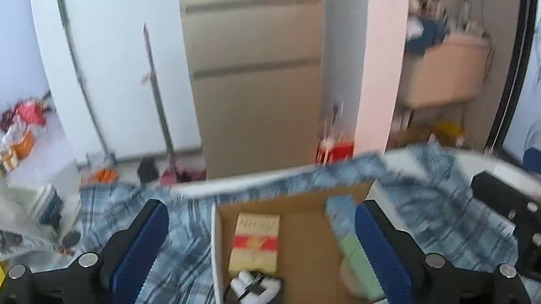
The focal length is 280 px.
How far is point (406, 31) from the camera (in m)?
1.203
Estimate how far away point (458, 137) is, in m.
1.802
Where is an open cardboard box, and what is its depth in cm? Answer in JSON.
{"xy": [299, 230], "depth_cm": 37.1}
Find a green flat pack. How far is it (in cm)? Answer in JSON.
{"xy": [358, 264], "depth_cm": 28.9}
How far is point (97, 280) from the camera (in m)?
0.067
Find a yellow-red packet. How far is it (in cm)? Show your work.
Position in the image: (256, 241)
Endpoints: (231, 243), (278, 245)
Apparent size = √((278 − 231)² + (245 − 243)²) = 47 px
Physical size ≈ 5.8 cm
Depth = focal length × physical size ÷ apparent size = 280 × 5.8 ÷ 47 = 34.6 cm
